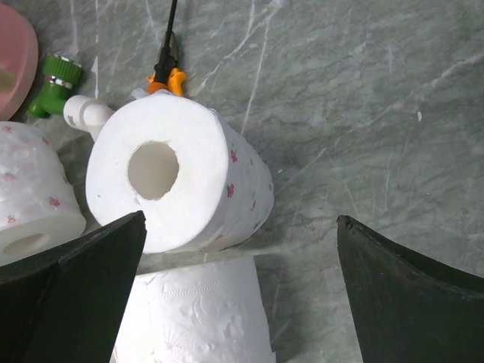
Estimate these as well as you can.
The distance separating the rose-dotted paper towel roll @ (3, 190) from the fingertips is 25.3 centimetres.
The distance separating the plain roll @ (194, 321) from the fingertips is 9.4 centimetres.
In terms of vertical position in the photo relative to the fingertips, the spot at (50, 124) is further up.
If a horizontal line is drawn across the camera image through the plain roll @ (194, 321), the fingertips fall above it.
